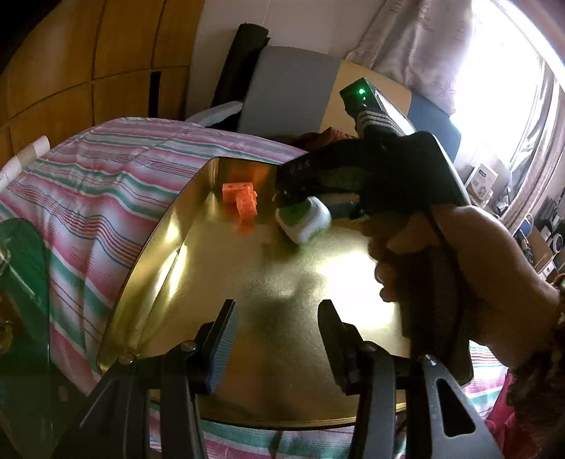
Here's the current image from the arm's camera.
Input: Estimate depth: point (384, 78). Answer in a sentence.
Output: Looking through the camera, point (384, 78) is about 699 mm away.
Input: Estimate depth: point (295, 286). Answer in a sentence.
Output: Looking through the camera, point (295, 286) is about 207 mm away.
Input: Estimate depth: point (399, 257). Answer in a sentence.
Output: Looking through the camera, point (399, 257) is about 116 mm away.
Input: Estimate depth: point (106, 204). Answer in a sentence.
Output: Looking through the camera, point (106, 204) is about 208 mm away.
Input: Estimate depth: point (411, 115). Answer in a sentence.
Output: Looking through the camera, point (411, 115) is about 748 mm away.
